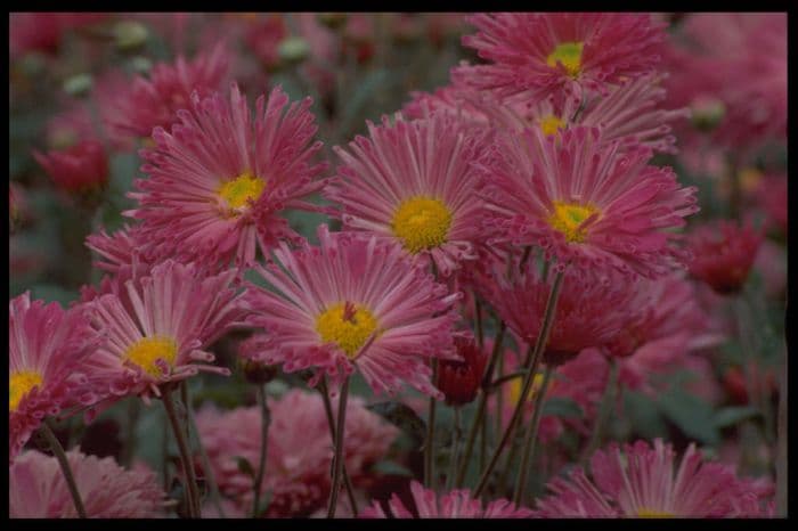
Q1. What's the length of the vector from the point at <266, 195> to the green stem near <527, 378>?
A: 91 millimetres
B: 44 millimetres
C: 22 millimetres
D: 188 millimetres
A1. A: 91 millimetres

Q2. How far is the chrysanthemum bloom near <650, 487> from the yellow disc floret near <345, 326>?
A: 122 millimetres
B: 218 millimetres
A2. A: 122 millimetres

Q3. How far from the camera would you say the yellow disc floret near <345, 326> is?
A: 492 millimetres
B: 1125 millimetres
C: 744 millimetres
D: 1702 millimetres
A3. A: 492 millimetres

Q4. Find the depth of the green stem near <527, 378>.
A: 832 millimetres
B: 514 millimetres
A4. B: 514 millimetres

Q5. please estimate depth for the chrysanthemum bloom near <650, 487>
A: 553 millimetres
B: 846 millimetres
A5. A: 553 millimetres

